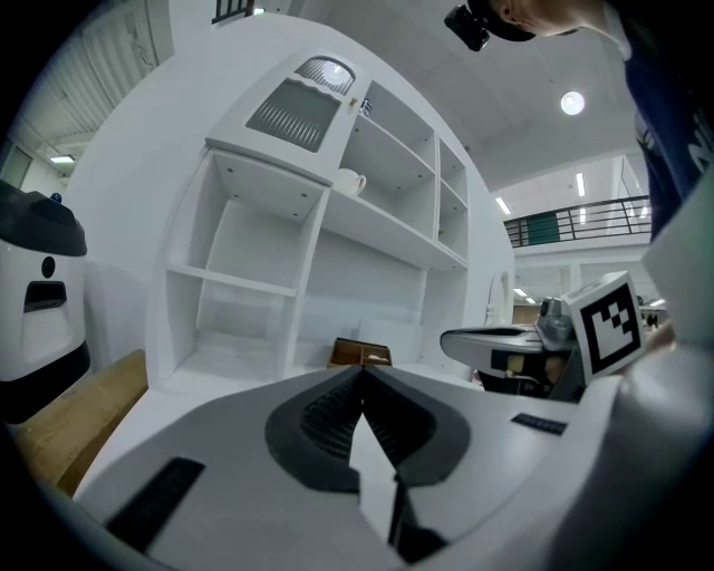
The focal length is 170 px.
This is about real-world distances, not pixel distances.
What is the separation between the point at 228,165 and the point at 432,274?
93.5cm

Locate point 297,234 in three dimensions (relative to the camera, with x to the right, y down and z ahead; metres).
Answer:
(-0.220, -0.179, 0.571)

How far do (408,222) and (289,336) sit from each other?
623mm

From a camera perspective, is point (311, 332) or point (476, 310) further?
point (476, 310)

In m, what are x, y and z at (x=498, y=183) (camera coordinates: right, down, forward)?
(3.772, -2.743, 3.376)

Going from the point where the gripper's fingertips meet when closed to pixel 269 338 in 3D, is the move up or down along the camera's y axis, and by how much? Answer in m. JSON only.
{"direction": "down", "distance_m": 0.134}

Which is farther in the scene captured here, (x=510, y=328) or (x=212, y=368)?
(x=212, y=368)

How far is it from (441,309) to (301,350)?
66.1 centimetres

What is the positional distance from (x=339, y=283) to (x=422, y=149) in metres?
0.767

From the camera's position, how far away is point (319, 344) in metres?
0.585

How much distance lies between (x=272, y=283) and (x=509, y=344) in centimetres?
59.5

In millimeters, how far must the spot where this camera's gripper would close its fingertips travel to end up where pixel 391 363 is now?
433

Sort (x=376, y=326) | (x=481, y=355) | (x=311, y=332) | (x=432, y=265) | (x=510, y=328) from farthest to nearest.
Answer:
1. (x=432, y=265)
2. (x=376, y=326)
3. (x=311, y=332)
4. (x=510, y=328)
5. (x=481, y=355)

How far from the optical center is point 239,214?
1.541ft

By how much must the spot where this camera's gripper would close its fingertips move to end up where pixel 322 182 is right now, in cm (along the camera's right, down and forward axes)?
(-8.8, -28.3, 23.1)

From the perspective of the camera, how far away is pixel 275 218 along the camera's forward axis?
1.736ft

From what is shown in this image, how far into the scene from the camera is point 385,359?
1.661 ft

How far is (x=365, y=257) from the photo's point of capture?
71.5 centimetres

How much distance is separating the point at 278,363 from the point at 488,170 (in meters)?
6.046

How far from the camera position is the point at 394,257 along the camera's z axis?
793 mm

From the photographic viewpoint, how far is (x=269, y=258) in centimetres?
52.5

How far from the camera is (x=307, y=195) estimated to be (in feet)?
1.221

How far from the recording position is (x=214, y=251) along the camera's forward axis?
0.438 m

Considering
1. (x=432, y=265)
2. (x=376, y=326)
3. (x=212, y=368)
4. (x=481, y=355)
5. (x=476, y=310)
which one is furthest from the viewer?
(x=476, y=310)

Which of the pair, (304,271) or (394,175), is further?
(394,175)

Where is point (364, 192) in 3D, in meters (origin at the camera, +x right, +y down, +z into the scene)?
(0.024, -0.404, 0.683)

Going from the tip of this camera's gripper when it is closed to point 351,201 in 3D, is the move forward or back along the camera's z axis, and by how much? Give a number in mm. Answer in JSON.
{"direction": "forward", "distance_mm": 287}
